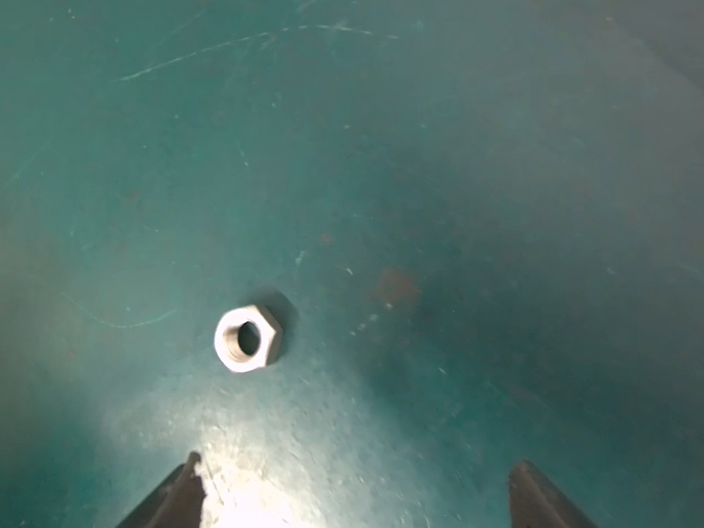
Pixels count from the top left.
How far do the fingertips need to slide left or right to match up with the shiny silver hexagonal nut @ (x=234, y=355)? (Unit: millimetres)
Approximately 45 mm left.
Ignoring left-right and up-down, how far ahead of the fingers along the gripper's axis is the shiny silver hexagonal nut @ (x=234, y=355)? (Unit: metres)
Around 0.060 m to go.
